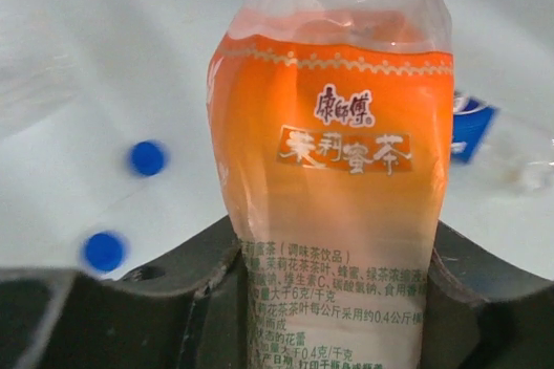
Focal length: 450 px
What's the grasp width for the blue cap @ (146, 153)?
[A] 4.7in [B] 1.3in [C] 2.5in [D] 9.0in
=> [B] 1.3in
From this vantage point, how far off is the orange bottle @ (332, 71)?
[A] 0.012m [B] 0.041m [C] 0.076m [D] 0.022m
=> [C] 0.076m
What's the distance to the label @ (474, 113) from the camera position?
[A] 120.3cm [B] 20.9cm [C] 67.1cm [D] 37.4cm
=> [D] 37.4cm
